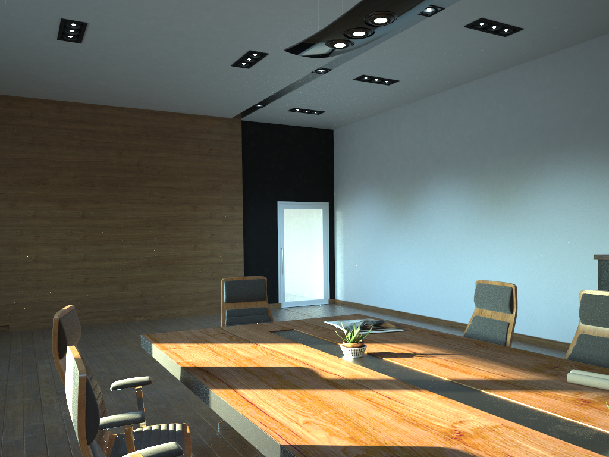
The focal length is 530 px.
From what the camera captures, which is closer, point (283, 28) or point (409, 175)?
point (283, 28)

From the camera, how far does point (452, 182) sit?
8.18 meters

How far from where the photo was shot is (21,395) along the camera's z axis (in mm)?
4923

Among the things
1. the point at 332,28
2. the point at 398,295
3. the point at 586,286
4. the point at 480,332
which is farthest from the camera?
the point at 398,295

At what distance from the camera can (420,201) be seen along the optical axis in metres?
8.86

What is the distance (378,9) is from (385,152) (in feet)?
23.8

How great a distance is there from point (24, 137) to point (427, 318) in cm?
712

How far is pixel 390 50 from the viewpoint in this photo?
255 inches

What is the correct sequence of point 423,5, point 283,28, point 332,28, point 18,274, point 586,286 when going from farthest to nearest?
point 18,274, point 586,286, point 283,28, point 332,28, point 423,5

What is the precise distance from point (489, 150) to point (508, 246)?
1416 mm

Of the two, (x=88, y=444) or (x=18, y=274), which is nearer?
(x=88, y=444)

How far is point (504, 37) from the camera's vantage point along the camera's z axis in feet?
19.9

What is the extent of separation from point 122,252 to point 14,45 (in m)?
3.84

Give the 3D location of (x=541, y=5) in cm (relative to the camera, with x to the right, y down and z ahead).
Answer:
(235, -245, 523)

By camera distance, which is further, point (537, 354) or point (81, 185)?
point (81, 185)

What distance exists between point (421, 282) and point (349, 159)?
10.5 ft

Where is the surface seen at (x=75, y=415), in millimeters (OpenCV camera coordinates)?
(-607, 430, 1394)

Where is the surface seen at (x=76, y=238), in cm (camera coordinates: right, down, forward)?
(-380, -24, 877)

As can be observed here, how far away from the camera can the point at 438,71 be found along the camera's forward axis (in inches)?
288

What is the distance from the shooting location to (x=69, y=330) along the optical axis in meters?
2.45

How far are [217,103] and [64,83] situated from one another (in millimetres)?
2377

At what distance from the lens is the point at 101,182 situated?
8945 millimetres

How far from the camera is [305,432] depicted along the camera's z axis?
1.77 m
